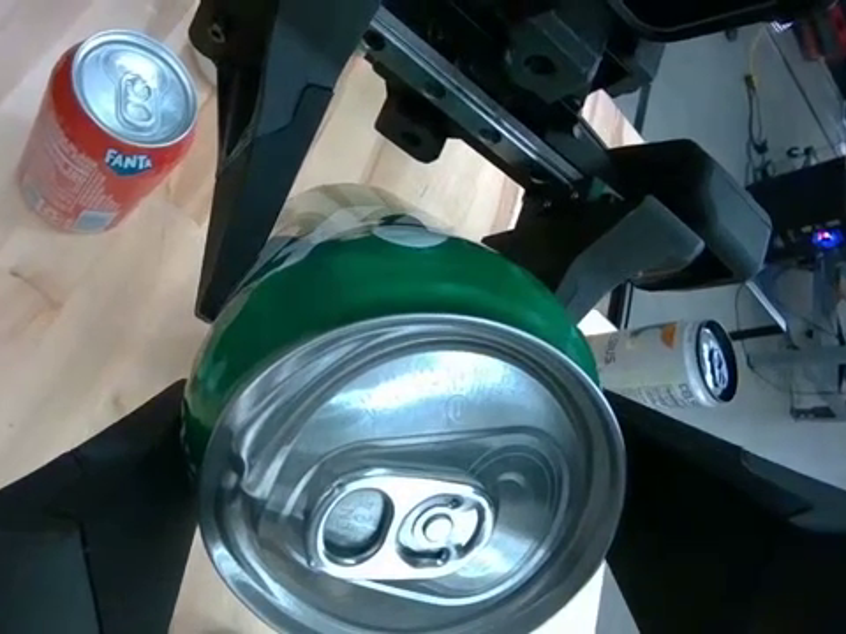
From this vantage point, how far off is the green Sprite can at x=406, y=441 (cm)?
7.0
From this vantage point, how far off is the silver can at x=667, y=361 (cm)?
33.8
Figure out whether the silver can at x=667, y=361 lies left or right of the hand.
right
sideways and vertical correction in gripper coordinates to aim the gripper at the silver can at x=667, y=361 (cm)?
17.7 right; 8.9 down
